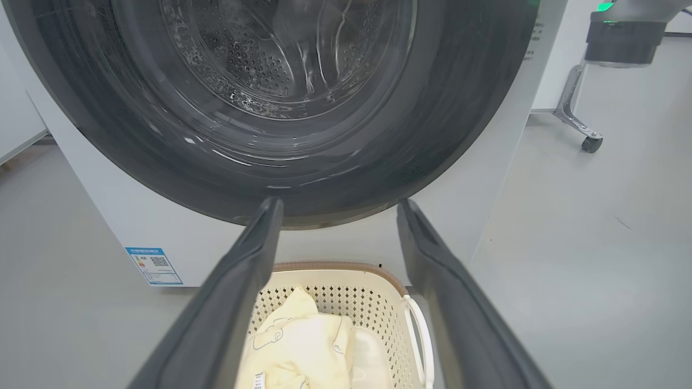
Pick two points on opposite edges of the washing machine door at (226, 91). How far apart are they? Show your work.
True size ≈ 45.8 cm
Edges: (48, 91), (507, 91)
Apparent size = 507 - 48 = 459 px
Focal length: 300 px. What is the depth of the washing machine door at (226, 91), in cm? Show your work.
Distance = focal length × true size / apparent size = 300 × 45.8 / 459 = 29.9 cm
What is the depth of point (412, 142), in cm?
31.9
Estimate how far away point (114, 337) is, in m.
0.492
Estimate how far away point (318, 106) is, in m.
0.380
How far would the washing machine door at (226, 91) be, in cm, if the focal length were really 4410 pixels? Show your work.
Distance = focal length × true size / apparent size = 4410 × 45.8 / 459 = 440.0 cm
